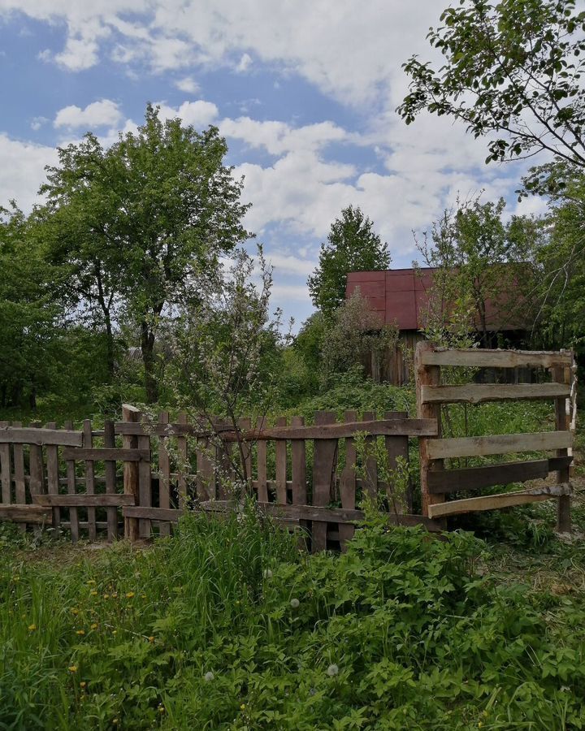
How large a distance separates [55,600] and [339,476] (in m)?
2.54

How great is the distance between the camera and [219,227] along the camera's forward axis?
19.4m

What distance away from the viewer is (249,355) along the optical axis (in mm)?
4352

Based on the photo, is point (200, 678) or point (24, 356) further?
point (24, 356)

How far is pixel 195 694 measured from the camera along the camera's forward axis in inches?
102

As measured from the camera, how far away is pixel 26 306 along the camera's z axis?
38.6 feet

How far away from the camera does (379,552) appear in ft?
11.3

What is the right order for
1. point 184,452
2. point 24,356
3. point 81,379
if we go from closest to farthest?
point 184,452 < point 24,356 < point 81,379

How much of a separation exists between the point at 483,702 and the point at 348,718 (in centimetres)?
66

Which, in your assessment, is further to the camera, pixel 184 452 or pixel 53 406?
pixel 53 406

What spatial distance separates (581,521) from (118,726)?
476 cm

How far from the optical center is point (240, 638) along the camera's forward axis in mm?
3072

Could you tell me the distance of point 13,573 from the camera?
165 inches

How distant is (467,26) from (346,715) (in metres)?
5.56

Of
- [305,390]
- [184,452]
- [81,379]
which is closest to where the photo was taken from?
[184,452]

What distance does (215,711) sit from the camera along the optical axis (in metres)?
2.55

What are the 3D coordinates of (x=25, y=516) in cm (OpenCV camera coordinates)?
(-307, 174, 614)

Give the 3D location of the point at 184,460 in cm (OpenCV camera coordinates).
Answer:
(-100, 89, 497)

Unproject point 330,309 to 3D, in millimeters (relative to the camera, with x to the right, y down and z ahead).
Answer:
(2481, -3655, 35094)

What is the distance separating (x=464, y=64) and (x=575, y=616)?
482cm

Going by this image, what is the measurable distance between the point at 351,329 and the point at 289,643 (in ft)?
50.7

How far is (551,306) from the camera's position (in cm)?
1460

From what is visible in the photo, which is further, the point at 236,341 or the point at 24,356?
the point at 24,356
